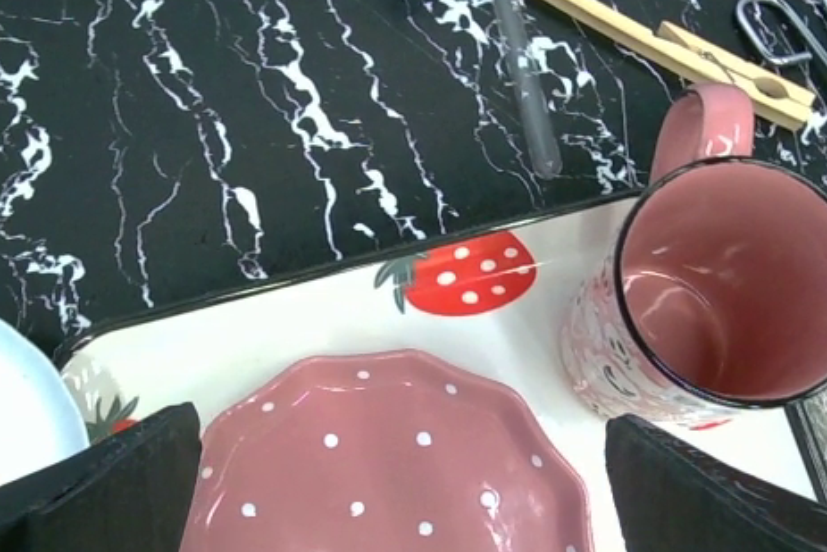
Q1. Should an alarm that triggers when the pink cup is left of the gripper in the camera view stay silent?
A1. yes

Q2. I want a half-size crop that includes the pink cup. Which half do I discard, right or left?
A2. left

